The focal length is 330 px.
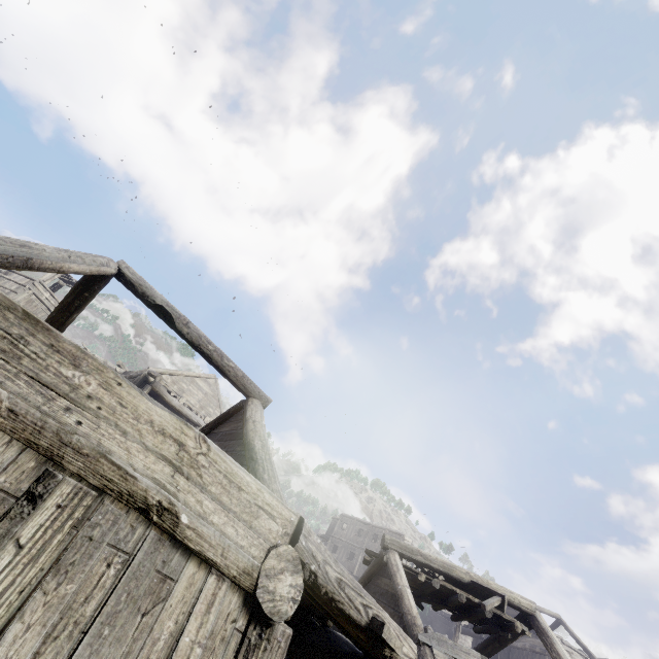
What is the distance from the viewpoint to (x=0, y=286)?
22.5 m

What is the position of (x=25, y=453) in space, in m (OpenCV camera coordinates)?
(-2.36, 0.96, 2.56)

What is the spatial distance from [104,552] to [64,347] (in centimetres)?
174

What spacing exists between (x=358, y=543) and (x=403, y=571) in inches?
1411

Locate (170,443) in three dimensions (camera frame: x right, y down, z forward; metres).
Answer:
(-1.55, 1.11, 3.22)

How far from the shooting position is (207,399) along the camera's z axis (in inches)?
1027

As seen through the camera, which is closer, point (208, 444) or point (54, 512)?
point (54, 512)

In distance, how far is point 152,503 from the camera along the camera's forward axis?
9.58 feet

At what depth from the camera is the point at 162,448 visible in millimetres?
3158

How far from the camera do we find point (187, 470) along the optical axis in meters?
3.24

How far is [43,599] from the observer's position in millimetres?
2350

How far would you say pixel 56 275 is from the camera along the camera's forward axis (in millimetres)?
24250

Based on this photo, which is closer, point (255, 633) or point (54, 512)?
point (54, 512)

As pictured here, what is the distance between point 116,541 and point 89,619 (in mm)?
502

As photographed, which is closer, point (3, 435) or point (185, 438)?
point (3, 435)

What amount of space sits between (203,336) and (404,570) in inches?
378

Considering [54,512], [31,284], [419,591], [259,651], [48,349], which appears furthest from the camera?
[31,284]

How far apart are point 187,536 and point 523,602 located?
40.4ft

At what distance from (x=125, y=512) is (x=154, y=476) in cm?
34

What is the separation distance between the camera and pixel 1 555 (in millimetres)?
2236

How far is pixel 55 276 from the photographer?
79.3 ft

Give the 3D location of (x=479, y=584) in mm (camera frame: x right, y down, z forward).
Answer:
(4643, 7898, 10211)

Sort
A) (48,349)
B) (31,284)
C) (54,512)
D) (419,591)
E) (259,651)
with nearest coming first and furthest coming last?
(54,512) < (48,349) < (259,651) < (419,591) < (31,284)
